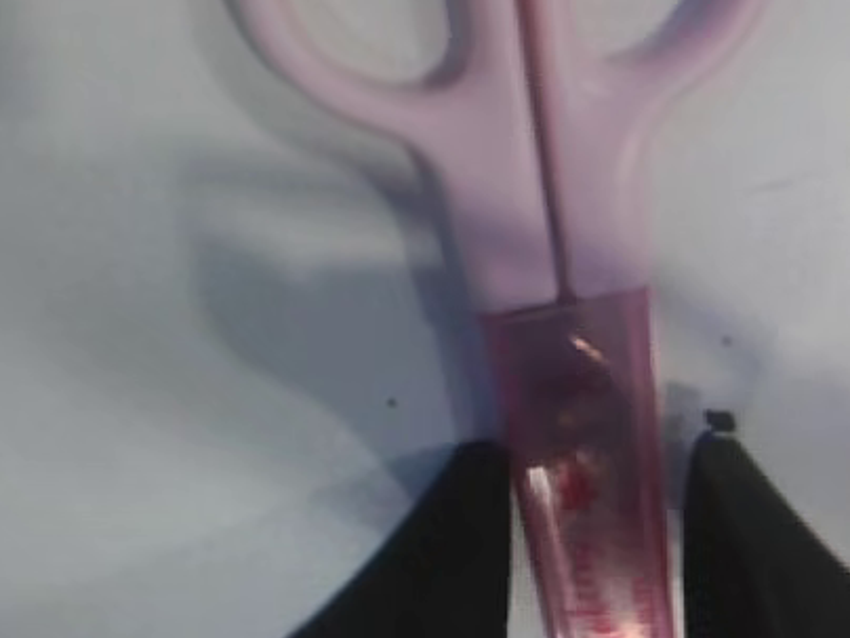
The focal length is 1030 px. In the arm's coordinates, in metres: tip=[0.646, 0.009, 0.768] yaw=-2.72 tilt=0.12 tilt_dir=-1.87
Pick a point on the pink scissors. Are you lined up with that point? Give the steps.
Pink scissors: pixel (533, 190)
Spot straight below the gripper: (597, 512)
Error right in the image ≈ -0.007 m
Error up in the image ≈ 0.040 m
Image right, in the arm's axes = (cos(yaw), sin(yaw)) = (cos(-2.72), sin(-2.72)) = (-0.912, -0.409)
Image up, in the arm's axes = (-sin(yaw), cos(yaw)) = (0.409, -0.912)
Move = error right * image right + error up * image up = -0.007 * (-0.912, -0.409) + 0.040 * (0.409, -0.912) = (0.023, -0.034) m
Target = tip + move = (0.646, 0.009) + (0.023, -0.034) = (0.669, -0.025) m
Distance to move = sqrt(0.023^2 + (-0.034)^2) = 0.041 m
Lined up (within 0.02 m)? 0.041 >= 0.02, so no
